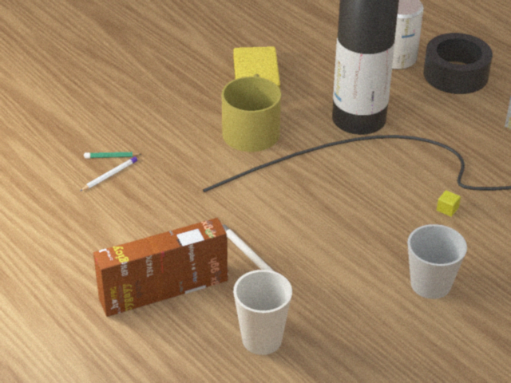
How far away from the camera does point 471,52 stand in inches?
76.53

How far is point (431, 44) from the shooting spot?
1.925 metres

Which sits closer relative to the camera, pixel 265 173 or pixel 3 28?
pixel 265 173

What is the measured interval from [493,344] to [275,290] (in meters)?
0.295

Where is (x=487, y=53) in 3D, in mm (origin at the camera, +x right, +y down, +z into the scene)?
(385, -229, 1905)

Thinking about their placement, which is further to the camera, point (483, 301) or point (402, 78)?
point (402, 78)

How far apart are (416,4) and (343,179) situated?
1.178ft

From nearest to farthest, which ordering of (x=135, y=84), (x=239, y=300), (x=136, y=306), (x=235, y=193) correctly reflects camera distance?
(x=239, y=300), (x=136, y=306), (x=235, y=193), (x=135, y=84)

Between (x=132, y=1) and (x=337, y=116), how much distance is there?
1.669 feet

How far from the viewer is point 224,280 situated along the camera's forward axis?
157.5cm

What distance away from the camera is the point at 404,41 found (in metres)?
1.908

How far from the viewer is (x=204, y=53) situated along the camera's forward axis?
6.502 ft

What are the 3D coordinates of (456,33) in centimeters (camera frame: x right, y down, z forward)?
(34.1, -26.8, 194.8)

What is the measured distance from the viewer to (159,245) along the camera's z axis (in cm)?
150.0

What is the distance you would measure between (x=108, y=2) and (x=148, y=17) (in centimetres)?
9.1

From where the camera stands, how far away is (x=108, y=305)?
1515 millimetres

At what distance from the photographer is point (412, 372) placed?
4.800 ft
